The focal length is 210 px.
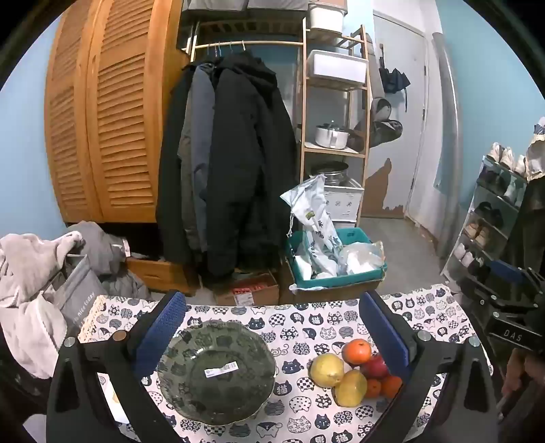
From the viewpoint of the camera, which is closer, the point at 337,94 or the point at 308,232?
the point at 308,232

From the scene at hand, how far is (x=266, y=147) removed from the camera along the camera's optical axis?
63.0cm

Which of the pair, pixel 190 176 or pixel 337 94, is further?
pixel 337 94

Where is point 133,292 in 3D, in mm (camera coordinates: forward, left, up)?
(807, 652, -294)

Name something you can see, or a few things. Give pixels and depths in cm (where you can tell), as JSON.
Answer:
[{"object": "teal crate", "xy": [335, 272], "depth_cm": 70.6}, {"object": "cat-print tablecloth", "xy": [299, 324], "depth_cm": 45.8}, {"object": "red apple", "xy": [375, 367], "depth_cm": 32.2}, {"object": "dark glass plate", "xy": [218, 373]}, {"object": "wooden shelf", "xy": [332, 150], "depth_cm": 80.5}, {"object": "shoe rack", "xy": [491, 217]}]

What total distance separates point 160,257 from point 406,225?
80.21 inches

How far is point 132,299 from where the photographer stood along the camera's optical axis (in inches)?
18.82

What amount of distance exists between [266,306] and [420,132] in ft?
6.482

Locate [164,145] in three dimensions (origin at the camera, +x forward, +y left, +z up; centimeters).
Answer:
(57.6, 34.8, 27.5)

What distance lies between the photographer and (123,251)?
2.692 ft

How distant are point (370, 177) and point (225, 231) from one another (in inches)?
59.11

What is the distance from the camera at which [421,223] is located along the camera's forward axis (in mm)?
1637

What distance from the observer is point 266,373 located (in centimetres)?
34.4

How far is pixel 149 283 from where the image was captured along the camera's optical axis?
2.985ft

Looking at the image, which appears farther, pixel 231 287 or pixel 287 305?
pixel 231 287

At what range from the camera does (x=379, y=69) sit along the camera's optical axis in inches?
41.91

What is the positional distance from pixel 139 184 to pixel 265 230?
51.4 cm

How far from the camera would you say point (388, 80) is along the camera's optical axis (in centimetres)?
108.7
